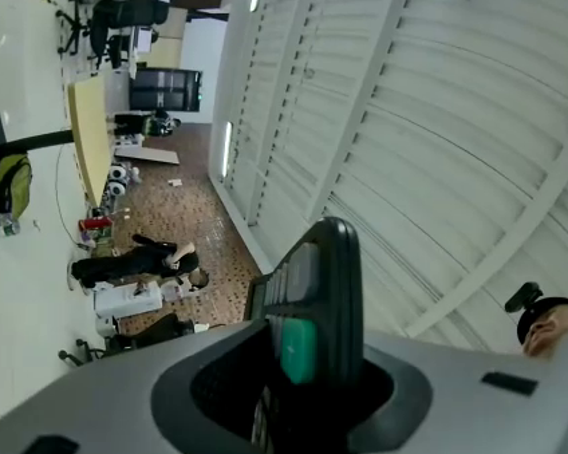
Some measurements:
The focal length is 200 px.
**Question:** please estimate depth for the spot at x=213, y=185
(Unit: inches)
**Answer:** It's 199.6 inches away.

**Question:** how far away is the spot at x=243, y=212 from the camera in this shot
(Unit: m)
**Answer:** 4.664 meters.

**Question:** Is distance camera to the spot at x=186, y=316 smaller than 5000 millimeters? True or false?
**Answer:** True.

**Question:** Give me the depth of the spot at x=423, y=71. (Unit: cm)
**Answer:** That's 124.2 centimeters.

